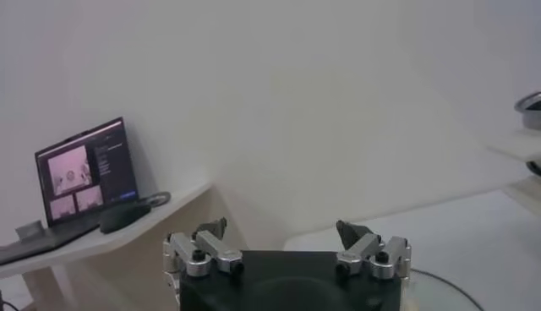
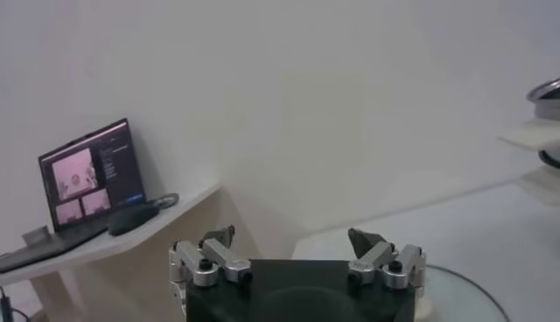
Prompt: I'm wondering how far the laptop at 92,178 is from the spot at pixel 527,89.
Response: 44.1in

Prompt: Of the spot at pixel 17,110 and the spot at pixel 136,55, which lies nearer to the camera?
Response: the spot at pixel 136,55

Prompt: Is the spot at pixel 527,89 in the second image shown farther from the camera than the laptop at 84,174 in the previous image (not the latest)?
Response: no

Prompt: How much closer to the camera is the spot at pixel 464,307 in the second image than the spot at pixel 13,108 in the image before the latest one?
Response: 22.4in

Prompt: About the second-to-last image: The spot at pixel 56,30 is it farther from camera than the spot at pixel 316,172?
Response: yes

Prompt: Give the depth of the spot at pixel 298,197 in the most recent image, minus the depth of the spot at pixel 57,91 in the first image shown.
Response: -4.7in

